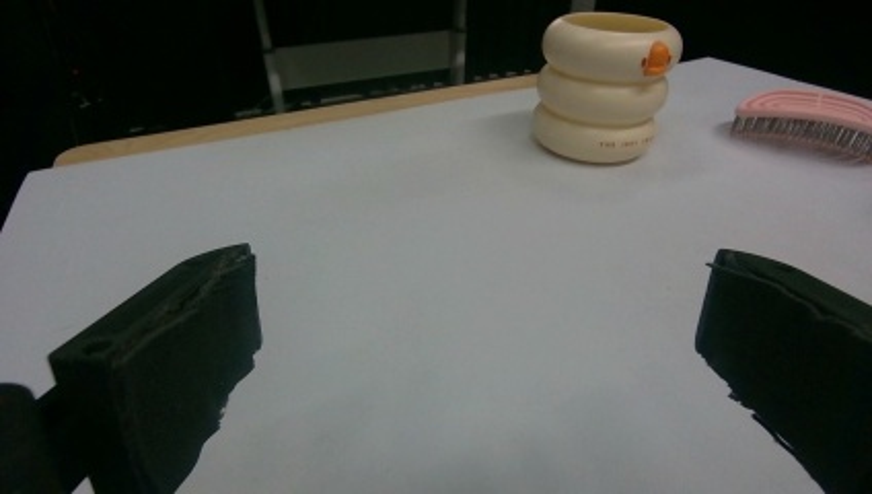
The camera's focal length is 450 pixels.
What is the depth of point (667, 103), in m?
0.484
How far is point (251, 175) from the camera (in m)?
0.343
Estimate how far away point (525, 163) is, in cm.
36.5
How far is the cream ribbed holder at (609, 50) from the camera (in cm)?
34.0
